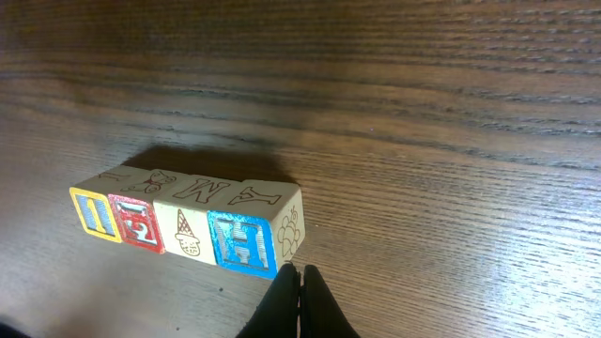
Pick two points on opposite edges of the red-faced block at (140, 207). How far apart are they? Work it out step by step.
Real size ≈ 4.0 cm
Opposite edges: (130, 244), (152, 170)
Size in the image = sqrt((152 - 130)^2 + (244 - 170)^2) = 77 px
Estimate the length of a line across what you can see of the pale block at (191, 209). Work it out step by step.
Real size ≈ 3.9 cm
Opposite edges: (178, 253), (202, 175)
Size in the image = sqrt((202 - 178)^2 + (253 - 175)^2) = 82 px
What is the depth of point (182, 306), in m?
0.22
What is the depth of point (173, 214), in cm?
13.5
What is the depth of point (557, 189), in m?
0.10
